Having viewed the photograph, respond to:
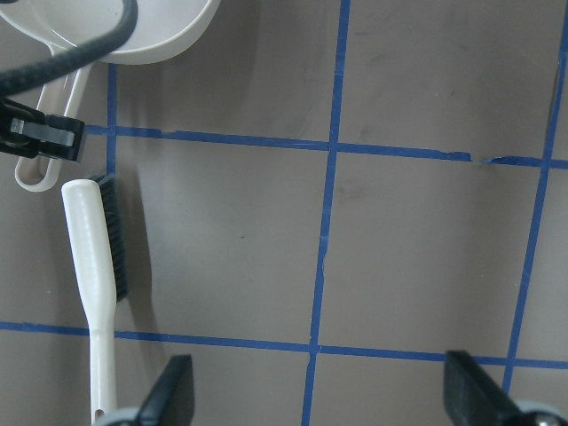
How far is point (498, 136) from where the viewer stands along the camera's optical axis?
1.475 ft

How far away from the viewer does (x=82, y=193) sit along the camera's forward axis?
0.41 metres

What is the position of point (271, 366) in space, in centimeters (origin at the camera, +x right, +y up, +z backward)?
(-2.2, -18.7, -49.2)

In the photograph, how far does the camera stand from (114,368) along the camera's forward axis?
0.43 meters

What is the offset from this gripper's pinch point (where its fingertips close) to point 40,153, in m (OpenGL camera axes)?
(-0.190, 0.101, -0.136)

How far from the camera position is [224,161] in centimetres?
45.6

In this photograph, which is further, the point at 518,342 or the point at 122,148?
the point at 518,342

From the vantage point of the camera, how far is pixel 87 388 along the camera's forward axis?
499 millimetres

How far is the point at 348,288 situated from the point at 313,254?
5.8 centimetres

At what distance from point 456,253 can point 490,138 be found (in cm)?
13.4

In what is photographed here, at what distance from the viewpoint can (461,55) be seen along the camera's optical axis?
436 mm

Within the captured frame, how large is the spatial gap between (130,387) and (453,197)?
0.44 metres

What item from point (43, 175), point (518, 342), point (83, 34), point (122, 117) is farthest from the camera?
point (518, 342)

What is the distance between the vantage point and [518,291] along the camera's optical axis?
1.564ft

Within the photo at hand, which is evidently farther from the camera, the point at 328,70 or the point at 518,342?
the point at 518,342

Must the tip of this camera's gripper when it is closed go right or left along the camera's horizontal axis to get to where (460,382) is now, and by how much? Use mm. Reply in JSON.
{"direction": "right", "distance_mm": 44}

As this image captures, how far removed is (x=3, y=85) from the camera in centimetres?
23.7

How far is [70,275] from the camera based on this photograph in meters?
0.48

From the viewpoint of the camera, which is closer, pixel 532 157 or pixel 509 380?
pixel 532 157

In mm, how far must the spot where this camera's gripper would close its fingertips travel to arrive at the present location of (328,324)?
335

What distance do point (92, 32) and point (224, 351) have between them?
14.78 inches

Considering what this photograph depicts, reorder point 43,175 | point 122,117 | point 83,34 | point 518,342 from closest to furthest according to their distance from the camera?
point 43,175 < point 83,34 < point 122,117 < point 518,342

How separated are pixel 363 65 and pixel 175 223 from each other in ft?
0.89

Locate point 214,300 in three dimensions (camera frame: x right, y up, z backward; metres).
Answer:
(-0.088, -0.106, -0.480)

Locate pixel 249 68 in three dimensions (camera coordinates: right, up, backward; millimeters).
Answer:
(-42, 152, -440)

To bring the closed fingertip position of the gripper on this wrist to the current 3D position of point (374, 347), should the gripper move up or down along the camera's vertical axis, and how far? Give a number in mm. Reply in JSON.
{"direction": "down", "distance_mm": 103}

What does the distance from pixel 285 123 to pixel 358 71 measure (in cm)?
9.6
